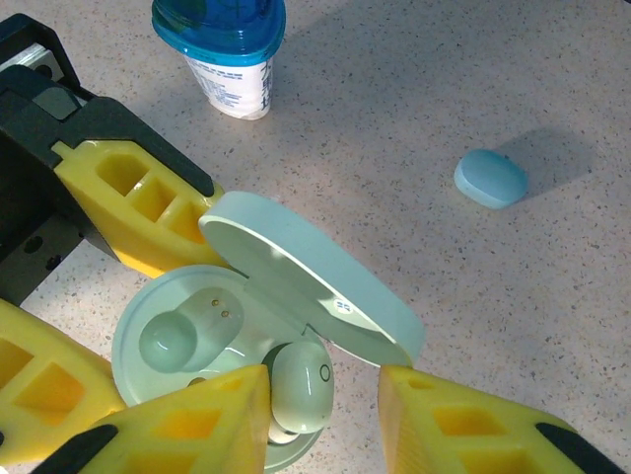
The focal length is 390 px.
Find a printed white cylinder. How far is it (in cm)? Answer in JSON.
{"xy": [240, 91], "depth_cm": 31.6}
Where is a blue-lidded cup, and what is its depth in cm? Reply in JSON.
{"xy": [229, 39], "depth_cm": 26.9}
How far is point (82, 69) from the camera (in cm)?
38.0
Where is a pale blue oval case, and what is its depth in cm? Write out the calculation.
Position in the image: (487, 177)
Opposite edges: (459, 161), (522, 197)
Apparent span = √((522 - 459)² + (197 - 161)²) = 73 px
Actual span ≈ 5.9 cm
Distance from the camera = focal length × actual span / apparent span = 390 × 5.9 / 73 = 31.5 cm
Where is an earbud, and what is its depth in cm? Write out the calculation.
Position in the image: (301, 367)
Opposite edges: (296, 343), (304, 432)
Apparent span = √((304 - 296)² + (432 - 343)²) = 89 px
Actual span ≈ 2.1 cm
Distance from the camera = focal length × actual span / apparent span = 390 × 2.1 / 89 = 9.2 cm
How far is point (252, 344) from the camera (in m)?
0.097
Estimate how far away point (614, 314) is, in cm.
31.7
